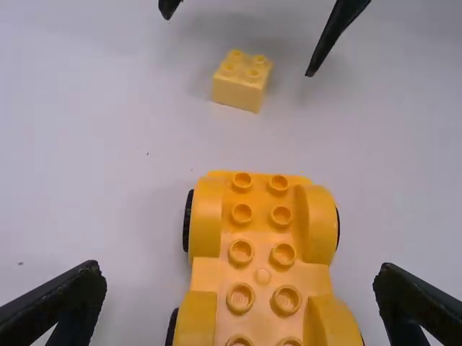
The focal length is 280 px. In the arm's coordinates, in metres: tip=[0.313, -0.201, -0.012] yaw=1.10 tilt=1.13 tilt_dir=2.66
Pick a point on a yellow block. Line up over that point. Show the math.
Yellow block: pixel (242, 81)
Going straight down, the gripper lands at: (238, 282)
Gap right in the picture ≈ 0.003 m
Gap up in the picture ≈ 0.119 m
Picture right, in the arm's axes = (cos(yaw), sin(yaw)) = (cos(1.10), sin(1.10)) = (0.454, 0.891)
Picture up, in the arm's axes = (-sin(yaw), cos(yaw)) = (-0.891, 0.454)
Move = gap right × picture right + gap up × picture up = 0.003 × (0.454, 0.891) + 0.119 × (-0.891, 0.454) = (-0.105, 0.057) m
Target = tip + move = (0.313, -0.201) + (-0.105, 0.057) = (0.208, -0.144) m
Distance to move = √((-0.105)² + 0.057²) = 0.119 m
Already lined up (within 0.02 m)? 0.119 ≥ 0.02, so no
